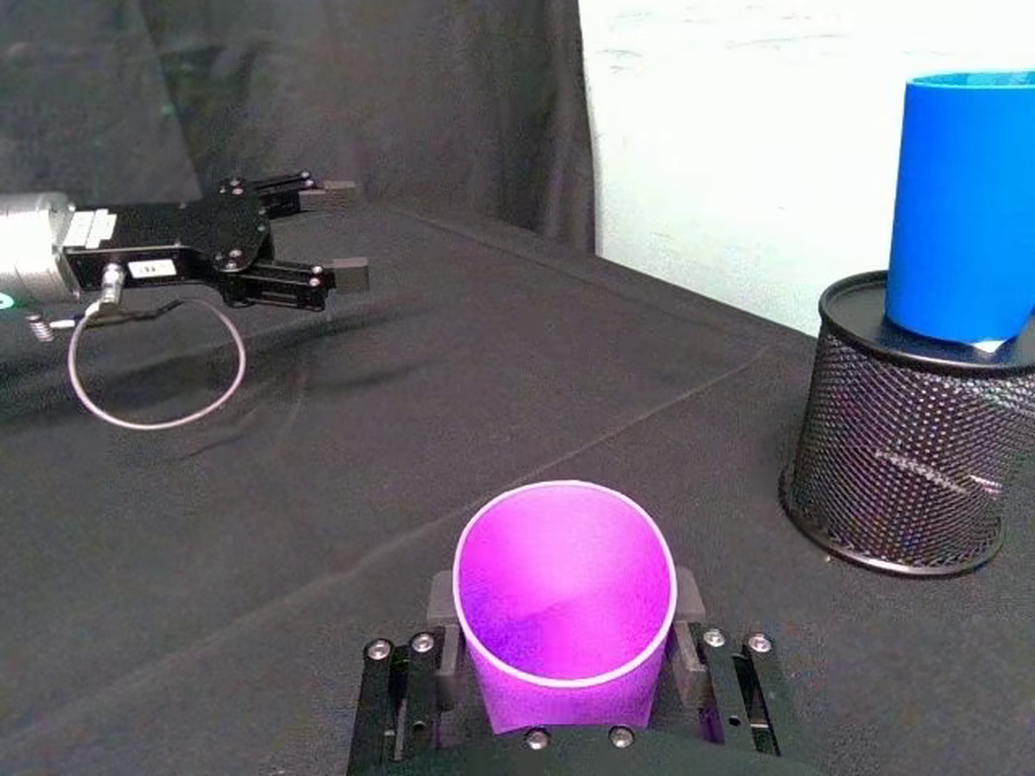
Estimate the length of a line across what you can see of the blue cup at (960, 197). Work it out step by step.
Physical size ≈ 9.3 cm
Opposite edges: (960, 73), (960, 341)
Size in the image = 341 - 73 = 268 px
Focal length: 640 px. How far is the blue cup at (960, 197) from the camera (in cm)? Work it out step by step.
Distance from the camera = focal length × physical size / size in the image = 640 × 9.3 / 268 = 22.2 cm
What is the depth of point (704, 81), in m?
0.756
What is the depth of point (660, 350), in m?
0.432
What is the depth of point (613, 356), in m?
0.428
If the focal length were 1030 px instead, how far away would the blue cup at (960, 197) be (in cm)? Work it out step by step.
Distance from the camera = focal length × physical size / size in the image = 1030 × 9.3 / 268 = 35.7 cm
